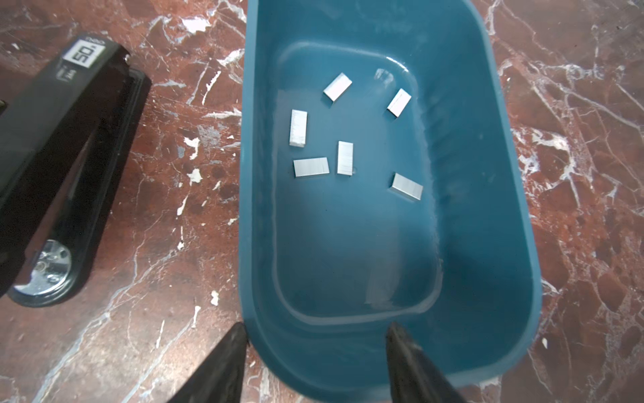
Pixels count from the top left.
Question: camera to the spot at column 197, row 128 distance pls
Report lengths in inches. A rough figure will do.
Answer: 7 inches

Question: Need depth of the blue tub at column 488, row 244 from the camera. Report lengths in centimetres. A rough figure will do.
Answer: 15 centimetres

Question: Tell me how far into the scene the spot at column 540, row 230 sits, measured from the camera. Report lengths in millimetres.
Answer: 221 millimetres

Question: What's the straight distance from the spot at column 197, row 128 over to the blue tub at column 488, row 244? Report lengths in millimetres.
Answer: 223 millimetres

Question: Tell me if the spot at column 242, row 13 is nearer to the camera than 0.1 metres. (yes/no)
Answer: no

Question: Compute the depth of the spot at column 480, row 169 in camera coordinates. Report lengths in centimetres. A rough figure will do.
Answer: 16 centimetres

